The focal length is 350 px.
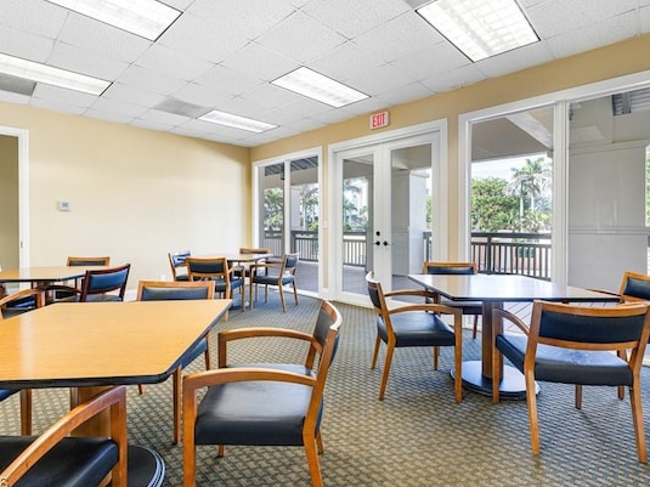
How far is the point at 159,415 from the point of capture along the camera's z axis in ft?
6.99

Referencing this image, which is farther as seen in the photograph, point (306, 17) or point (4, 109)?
point (4, 109)

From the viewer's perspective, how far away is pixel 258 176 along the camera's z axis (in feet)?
22.1

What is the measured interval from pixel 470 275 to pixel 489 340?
763mm

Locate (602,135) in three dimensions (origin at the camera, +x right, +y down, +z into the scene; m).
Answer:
(3.02, -1.19, 3.91)

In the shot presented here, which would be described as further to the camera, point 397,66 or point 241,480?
point 397,66

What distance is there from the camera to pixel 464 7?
2575mm

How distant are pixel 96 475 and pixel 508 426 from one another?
208cm

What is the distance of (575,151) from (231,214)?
5.25 m

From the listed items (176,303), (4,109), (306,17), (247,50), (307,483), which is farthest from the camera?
(4,109)

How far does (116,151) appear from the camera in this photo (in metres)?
5.08

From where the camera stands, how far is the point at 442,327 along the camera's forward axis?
251 centimetres

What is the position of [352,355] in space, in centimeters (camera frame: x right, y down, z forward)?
(24, 100, 319)

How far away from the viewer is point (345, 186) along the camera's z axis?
539 cm

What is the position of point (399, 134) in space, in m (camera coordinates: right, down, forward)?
(0.96, -1.44, 4.57)

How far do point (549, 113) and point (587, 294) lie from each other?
2.11 m

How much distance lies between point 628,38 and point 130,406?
4.73 m

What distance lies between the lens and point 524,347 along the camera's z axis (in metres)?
2.08

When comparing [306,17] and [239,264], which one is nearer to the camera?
[306,17]

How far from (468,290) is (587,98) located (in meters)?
2.38

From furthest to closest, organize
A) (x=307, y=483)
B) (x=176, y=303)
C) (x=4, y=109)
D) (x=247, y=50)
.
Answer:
(x=4, y=109), (x=247, y=50), (x=176, y=303), (x=307, y=483)

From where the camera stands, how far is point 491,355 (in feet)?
8.73

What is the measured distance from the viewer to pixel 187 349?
1241mm
